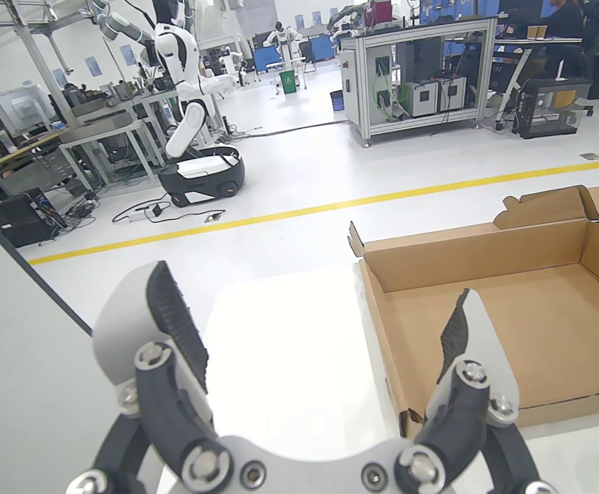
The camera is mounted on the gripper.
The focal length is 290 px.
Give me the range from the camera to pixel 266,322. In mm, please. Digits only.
409
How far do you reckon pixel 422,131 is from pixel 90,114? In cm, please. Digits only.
358.7
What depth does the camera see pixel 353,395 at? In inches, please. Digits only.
11.8
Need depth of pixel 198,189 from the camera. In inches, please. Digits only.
97.9
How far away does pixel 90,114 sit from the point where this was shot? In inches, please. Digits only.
128.9
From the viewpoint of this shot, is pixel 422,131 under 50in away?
no
